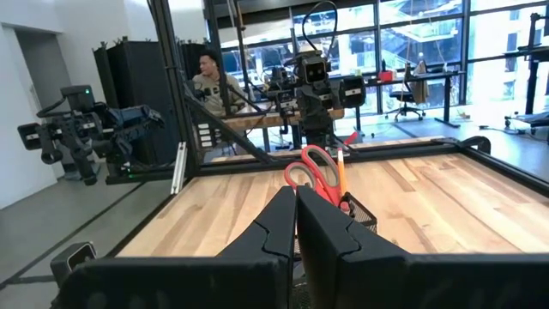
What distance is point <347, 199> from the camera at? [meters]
0.341 m from the camera.

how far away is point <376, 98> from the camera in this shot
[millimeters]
Approximately 4197 mm.

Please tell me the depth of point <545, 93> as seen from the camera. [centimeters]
It's roughly 346.0 cm from the lens.

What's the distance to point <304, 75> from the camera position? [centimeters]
61.6 cm from the camera.

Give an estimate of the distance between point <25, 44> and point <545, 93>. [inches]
259.1 in

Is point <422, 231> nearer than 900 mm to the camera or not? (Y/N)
Y.

